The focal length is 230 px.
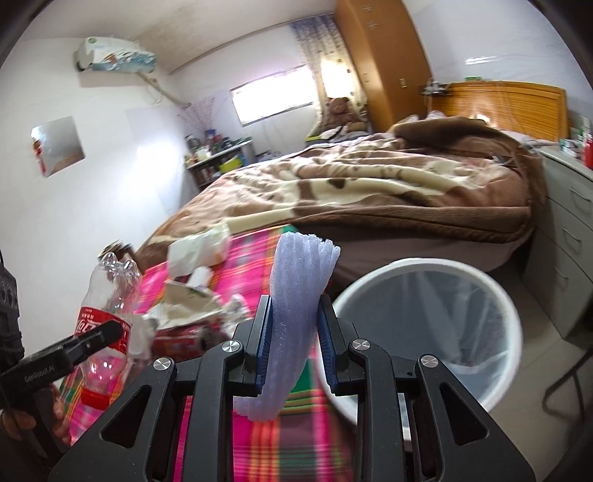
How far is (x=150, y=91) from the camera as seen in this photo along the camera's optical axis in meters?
1.680

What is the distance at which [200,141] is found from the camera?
249.6 centimetres

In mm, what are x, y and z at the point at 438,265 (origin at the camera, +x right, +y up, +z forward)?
(203, -26, 267)

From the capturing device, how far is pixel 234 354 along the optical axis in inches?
2.83

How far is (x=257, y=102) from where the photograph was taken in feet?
7.570

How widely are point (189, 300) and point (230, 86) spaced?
2.806m

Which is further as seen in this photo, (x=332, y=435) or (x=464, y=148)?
(x=464, y=148)

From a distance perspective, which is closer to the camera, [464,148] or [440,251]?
[440,251]

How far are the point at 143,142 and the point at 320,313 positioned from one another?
2.275 metres

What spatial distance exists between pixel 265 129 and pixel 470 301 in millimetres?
2723

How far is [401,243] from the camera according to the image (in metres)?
0.511

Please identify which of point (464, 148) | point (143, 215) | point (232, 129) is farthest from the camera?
point (232, 129)

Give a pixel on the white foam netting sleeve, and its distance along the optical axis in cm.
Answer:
(297, 296), 10.9 cm

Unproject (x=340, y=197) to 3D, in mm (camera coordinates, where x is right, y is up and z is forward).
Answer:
(157, 153, 697)

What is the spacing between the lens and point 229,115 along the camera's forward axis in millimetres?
2370

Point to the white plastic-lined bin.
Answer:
(493, 296)

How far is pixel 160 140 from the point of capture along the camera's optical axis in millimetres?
1870

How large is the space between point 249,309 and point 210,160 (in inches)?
96.99

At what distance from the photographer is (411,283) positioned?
0.293m
